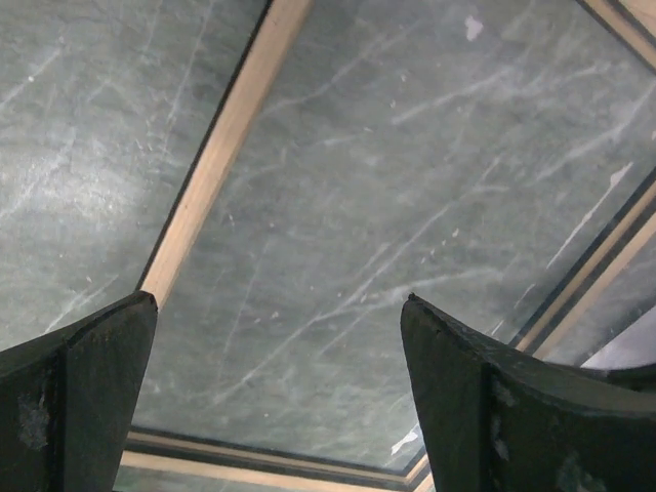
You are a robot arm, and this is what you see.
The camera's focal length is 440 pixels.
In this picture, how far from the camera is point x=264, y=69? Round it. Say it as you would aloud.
twenty-two centimetres
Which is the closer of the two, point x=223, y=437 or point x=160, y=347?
point x=160, y=347
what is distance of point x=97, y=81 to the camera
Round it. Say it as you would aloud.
twenty-two centimetres
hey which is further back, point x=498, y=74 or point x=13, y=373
point x=498, y=74
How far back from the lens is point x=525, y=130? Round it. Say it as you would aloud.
thirty-one centimetres
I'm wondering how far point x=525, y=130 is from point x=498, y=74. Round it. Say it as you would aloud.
five centimetres
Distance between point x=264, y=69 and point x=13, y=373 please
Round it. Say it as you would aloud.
nineteen centimetres
